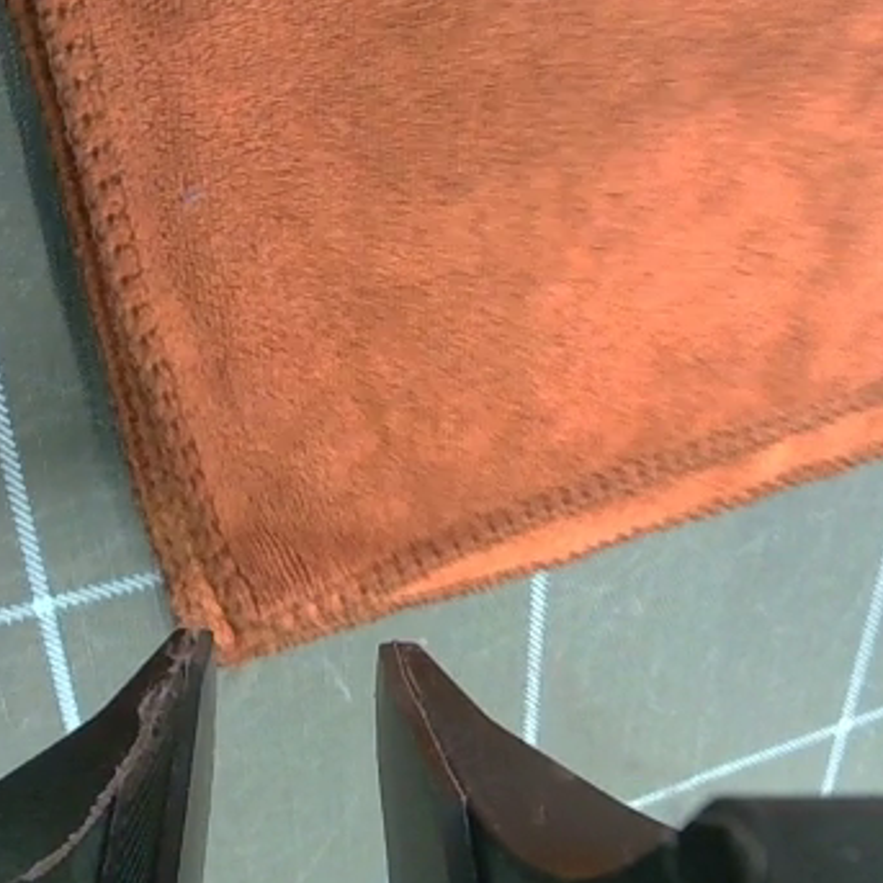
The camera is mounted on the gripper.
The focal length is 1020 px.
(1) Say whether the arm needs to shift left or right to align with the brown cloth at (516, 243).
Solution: right
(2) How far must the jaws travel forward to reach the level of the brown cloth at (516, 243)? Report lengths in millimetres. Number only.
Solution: 69
